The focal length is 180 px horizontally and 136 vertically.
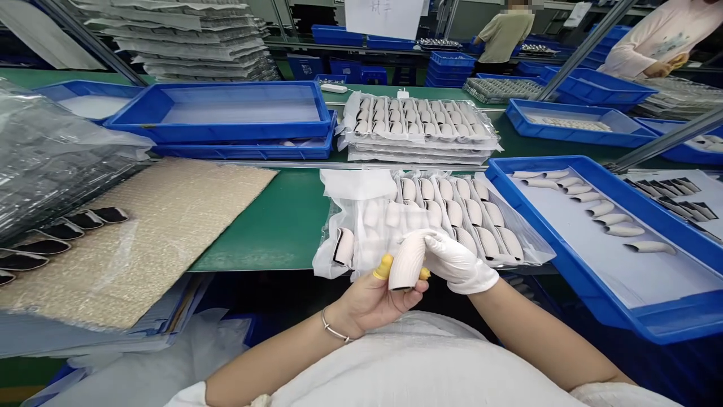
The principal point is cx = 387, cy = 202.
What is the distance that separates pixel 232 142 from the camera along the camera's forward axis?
62.4 cm

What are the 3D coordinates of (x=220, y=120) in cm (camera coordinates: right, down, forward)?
(-68.9, -45.0, 72.4)

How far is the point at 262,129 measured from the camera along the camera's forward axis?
1.846 ft

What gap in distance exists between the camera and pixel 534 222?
17.19 inches

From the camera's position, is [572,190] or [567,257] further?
[572,190]

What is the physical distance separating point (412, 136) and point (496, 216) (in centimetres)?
38.1

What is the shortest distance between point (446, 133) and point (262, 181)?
0.595 meters

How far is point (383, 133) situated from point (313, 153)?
9.92 inches

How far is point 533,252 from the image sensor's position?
1.295 feet

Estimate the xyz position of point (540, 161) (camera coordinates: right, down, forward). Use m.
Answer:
(0.551, -0.198, 0.634)

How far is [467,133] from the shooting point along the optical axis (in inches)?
22.26

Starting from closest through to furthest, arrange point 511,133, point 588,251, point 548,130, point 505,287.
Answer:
point 505,287 < point 588,251 < point 548,130 < point 511,133

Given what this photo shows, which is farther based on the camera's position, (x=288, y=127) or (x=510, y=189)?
(x=288, y=127)

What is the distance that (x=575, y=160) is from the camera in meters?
0.637

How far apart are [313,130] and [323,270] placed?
1.928ft

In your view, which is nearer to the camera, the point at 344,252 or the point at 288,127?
the point at 344,252

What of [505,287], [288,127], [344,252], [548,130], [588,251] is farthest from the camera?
[548,130]

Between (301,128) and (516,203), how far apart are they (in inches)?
28.70

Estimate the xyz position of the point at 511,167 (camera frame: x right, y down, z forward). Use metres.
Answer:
(0.438, -0.170, 0.620)

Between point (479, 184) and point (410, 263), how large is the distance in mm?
448

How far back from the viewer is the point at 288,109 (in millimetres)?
742

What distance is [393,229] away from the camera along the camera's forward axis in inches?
16.65

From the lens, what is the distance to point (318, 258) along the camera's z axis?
13.53 inches
